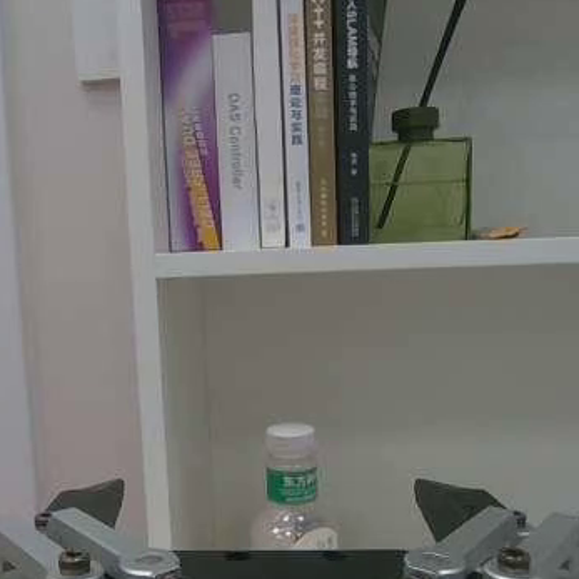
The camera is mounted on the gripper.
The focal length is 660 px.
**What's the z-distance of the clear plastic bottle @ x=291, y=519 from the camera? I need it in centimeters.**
51.3

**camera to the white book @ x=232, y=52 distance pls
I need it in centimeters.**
50.9

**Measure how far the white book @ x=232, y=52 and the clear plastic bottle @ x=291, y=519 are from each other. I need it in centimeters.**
36.8

